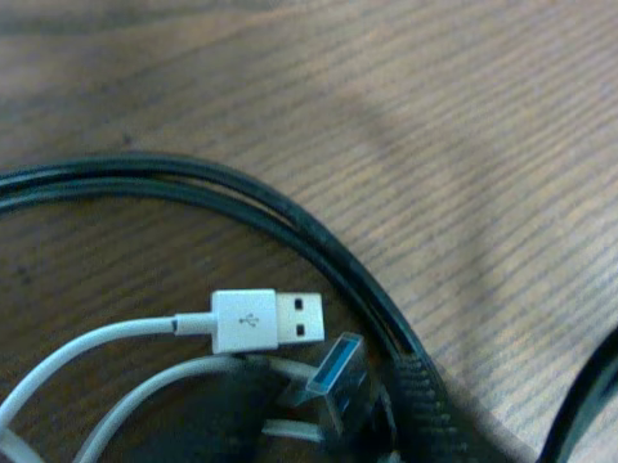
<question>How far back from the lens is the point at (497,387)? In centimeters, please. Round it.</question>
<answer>Roughly 11 cm.</answer>
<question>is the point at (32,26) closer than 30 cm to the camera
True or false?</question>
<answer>True.</answer>
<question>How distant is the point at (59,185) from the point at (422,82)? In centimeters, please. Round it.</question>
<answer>Roughly 10 cm.</answer>
